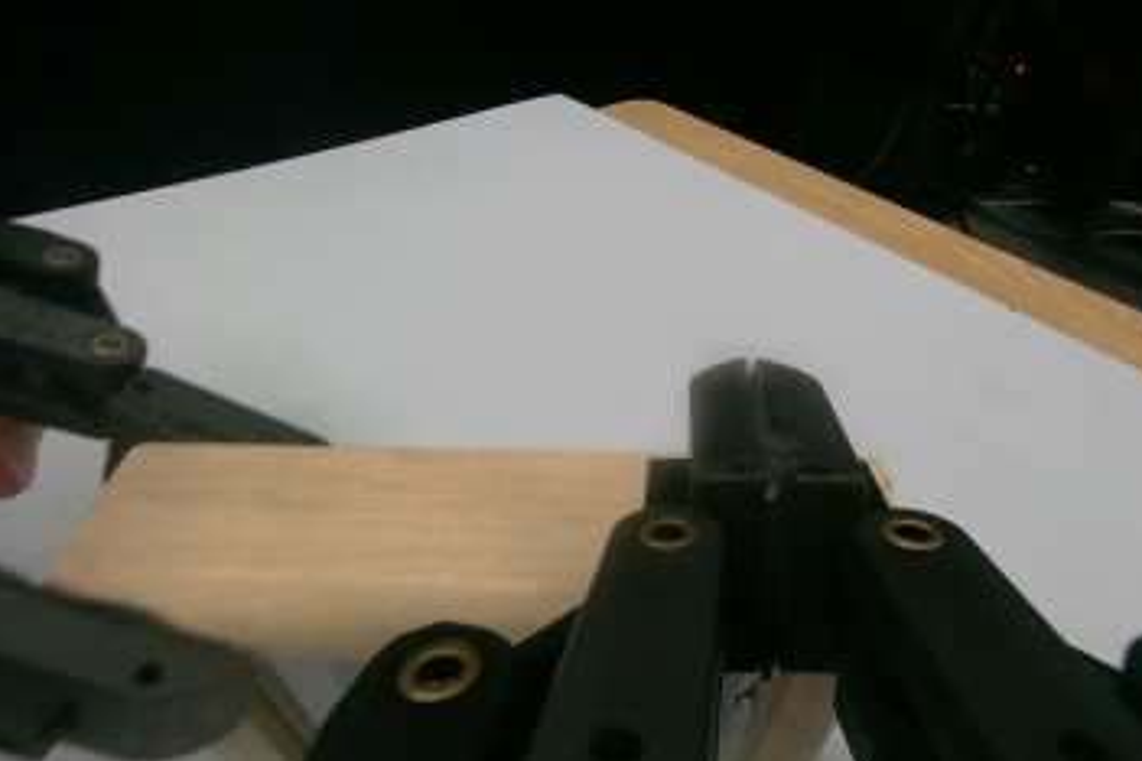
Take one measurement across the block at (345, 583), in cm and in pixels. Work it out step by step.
Actual span ≈ 3.1 cm
Opposite edges: (344, 659), (349, 451)
Span in the image = √((349 - 344)² + (659 - 451)²) = 208 px
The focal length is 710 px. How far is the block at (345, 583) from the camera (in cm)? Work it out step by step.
Distance from the camera = focal length · actual span / span in the image = 710 · 3.1 / 208 = 10.6 cm
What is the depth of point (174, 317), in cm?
33.0
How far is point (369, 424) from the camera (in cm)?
28.5
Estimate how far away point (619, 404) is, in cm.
30.4
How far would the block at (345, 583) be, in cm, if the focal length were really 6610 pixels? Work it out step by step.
Distance from the camera = focal length · actual span / span in the image = 6610 · 3.1 / 208 = 98.5 cm
